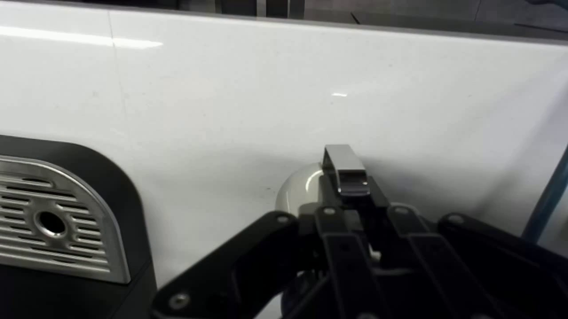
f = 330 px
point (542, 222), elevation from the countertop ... 2.4 in
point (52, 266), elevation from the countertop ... 1.6 in
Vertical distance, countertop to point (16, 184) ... 1.6 in
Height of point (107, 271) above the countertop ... 1.6 in
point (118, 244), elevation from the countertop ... 1.5 in
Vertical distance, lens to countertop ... 9.2 in
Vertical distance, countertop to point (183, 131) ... 0.0 in
